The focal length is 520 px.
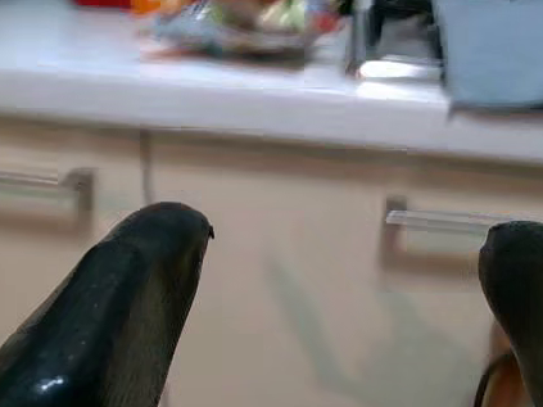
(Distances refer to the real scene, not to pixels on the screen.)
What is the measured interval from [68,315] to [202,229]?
0.04 meters

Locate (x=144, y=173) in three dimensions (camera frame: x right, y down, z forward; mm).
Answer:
(-98, -23, 407)

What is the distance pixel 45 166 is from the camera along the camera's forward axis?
0.42 meters

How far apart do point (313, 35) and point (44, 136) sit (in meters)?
0.22

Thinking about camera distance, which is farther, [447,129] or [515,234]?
[447,129]

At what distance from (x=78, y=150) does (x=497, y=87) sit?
30.9cm

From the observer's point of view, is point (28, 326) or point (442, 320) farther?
point (442, 320)

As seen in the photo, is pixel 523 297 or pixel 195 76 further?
pixel 195 76

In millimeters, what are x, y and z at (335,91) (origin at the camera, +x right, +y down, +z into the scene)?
(44, -77, 351)

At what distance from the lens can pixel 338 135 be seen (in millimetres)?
356

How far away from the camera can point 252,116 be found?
14.24 inches

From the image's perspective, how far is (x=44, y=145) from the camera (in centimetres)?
40.9

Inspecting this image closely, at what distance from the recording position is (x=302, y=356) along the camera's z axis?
18.11 inches

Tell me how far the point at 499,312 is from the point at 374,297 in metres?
0.33

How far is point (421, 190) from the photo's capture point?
370 millimetres

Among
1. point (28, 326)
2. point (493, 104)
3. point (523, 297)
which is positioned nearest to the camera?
point (28, 326)

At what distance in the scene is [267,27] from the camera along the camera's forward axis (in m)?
0.38

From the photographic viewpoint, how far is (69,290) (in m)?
0.07

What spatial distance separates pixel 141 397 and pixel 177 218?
0.03 meters

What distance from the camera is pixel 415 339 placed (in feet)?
1.41

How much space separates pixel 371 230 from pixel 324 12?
17.6 cm

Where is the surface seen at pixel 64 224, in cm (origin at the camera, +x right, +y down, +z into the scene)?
(-17.1, 1.7, 43.9)

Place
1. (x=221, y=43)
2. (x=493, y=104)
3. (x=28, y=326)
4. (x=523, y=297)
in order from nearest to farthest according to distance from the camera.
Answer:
(x=28, y=326)
(x=523, y=297)
(x=493, y=104)
(x=221, y=43)
